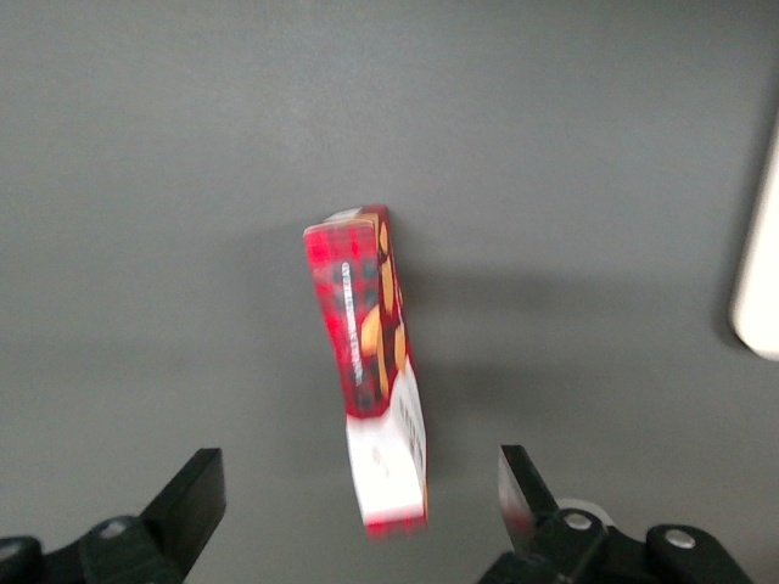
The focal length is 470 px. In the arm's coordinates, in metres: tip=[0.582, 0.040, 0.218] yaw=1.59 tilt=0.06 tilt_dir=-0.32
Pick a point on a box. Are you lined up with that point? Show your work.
Box: at (369, 347)
Spot straight below the gripper: (375, 339)
Error right in the picture ≈ -0.003 m
Error up in the picture ≈ -0.005 m
Picture right, in the arm's axes = (cos(yaw), sin(yaw)) = (cos(1.59), sin(1.59)) = (-0.019, 1.000)
Picture up, in the arm's axes = (-sin(yaw), cos(yaw)) = (-1.000, -0.019)
Move = error right · picture right + error up · picture up = -0.003 · (-0.019, 1.000) + (-0.005) · (-1.000, -0.019) = (0.005, -0.003) m
Target = tip + move = (0.582, 0.040) + (0.005, -0.003) = (0.587, 0.037) m
Length of the move = √(0.005² + (-0.003)²) = 0.006 m
Lined up (within 0.02 m)? 0.006 < 0.02, so yes
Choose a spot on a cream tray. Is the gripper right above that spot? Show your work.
Cream tray: at (757, 286)
Spot straight below the gripper: (375, 339)
Error right in the picture ≈ 0.299 m
Error up in the picture ≈ 0.009 m
Picture right, in the arm's axes = (cos(yaw), sin(yaw)) = (cos(1.59), sin(1.59)) = (-0.019, 1.000)
Picture up, in the arm's axes = (-sin(yaw), cos(yaw)) = (-1.000, -0.019)
Move = error right · picture right + error up · picture up = 0.299 · (-0.019, 1.000) + 0.009 · (-1.000, -0.019) = (-0.015, 0.299) m
Target = tip + move = (0.582, 0.040) + (-0.015, 0.299) = (0.567, 0.339) m
Length of the move = √((-0.015)² + 0.299²) = 0.299 m
Lined up (within 0.02 m)? 0.299 ≥ 0.02, so no
